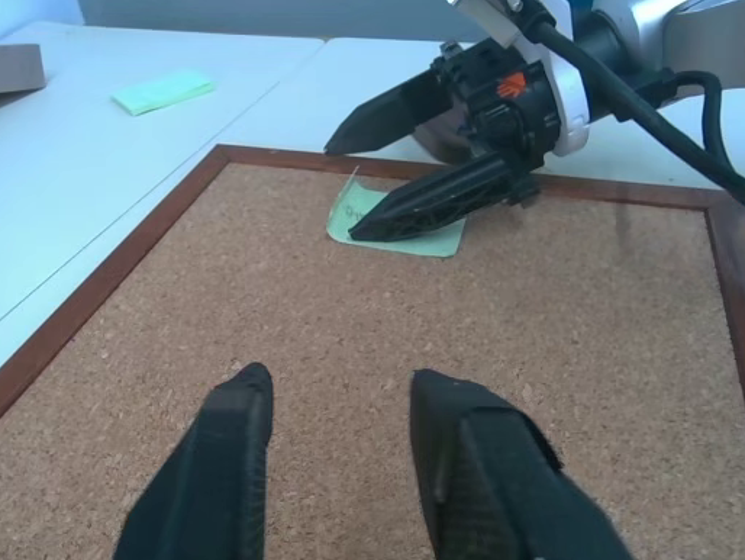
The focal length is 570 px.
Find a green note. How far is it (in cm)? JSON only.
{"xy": [180, 86], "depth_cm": 48.9}
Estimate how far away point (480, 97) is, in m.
0.26
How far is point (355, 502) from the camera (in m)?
0.18
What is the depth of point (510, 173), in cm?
25.5
